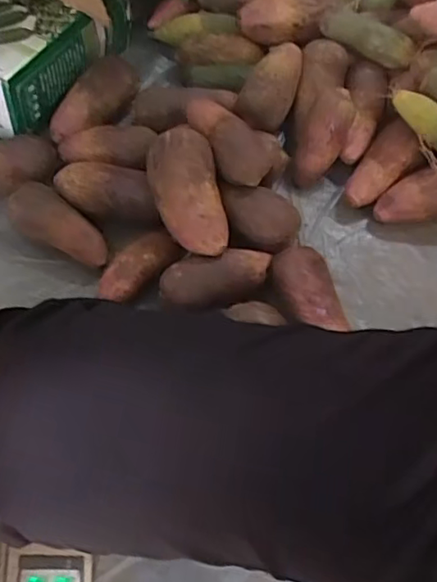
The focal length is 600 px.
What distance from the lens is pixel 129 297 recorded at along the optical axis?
0.742 m

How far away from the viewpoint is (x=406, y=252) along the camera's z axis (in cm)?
85.3

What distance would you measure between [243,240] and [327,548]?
48.8 cm

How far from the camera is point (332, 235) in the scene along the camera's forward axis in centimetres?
84.7

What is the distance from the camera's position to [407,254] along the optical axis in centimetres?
85.1

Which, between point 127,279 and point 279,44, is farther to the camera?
point 279,44

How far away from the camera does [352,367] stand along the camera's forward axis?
327 millimetres

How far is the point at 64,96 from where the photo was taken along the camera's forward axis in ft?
2.876

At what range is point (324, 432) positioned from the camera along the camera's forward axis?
0.298 m

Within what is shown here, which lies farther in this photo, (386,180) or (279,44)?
(279,44)

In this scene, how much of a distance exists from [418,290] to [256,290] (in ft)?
0.763

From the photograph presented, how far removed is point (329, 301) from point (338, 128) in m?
0.264

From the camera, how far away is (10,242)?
0.805m

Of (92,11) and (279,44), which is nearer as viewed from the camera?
(92,11)

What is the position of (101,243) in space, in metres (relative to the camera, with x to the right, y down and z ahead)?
(-0.152, -0.063, 0.774)

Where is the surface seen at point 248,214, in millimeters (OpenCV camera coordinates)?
(38, -100, 770)

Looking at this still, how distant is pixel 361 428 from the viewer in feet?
1.012

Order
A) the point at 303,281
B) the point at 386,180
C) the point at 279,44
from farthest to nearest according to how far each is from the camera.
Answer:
the point at 279,44 → the point at 386,180 → the point at 303,281

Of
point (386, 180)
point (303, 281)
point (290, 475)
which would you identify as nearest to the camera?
point (290, 475)

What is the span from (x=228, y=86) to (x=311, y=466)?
743mm

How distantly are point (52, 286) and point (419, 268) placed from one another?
0.500m

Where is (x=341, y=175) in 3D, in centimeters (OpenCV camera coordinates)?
(18.5, -17.5, 89.1)

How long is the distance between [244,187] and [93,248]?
0.213 metres
